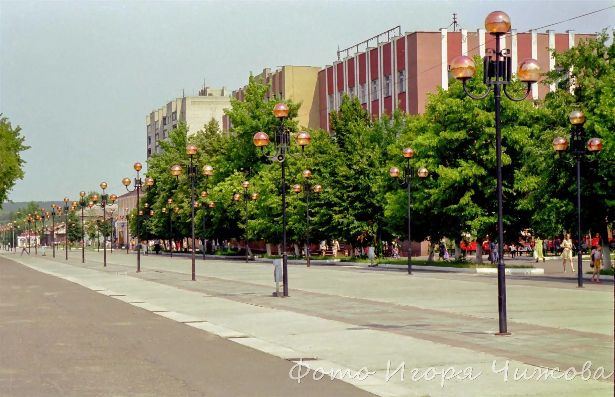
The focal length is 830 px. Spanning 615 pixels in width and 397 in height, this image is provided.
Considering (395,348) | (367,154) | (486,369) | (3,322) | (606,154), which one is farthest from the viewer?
(367,154)

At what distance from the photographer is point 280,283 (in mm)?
30016

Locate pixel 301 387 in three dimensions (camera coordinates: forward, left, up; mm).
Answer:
(9352, 67, -2132)

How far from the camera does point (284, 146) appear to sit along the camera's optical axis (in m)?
25.4

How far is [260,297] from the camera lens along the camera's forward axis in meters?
23.6

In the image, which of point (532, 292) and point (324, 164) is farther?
point (324, 164)

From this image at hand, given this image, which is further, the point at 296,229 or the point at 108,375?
the point at 296,229

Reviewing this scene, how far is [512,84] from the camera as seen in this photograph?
41688 mm

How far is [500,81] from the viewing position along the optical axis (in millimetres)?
14258

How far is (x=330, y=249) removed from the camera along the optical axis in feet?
240

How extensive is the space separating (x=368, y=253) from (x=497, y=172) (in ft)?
115

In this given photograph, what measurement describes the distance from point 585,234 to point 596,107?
276 inches

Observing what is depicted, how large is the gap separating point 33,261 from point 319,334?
65.2 m

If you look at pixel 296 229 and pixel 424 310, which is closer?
pixel 424 310

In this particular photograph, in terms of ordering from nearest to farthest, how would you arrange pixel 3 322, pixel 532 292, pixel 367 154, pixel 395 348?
pixel 395 348 → pixel 3 322 → pixel 532 292 → pixel 367 154

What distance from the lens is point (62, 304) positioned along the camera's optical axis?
2234 centimetres

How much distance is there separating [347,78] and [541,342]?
62263 mm

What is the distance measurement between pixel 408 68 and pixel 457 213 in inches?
940

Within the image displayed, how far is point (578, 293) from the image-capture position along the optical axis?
23.5 meters

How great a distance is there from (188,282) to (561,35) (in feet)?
141

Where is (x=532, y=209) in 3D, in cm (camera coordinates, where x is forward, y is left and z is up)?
(4034, -1096, -54)

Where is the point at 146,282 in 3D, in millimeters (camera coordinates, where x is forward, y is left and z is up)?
(32875, 6372, -3331)

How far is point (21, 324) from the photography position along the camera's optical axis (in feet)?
55.5
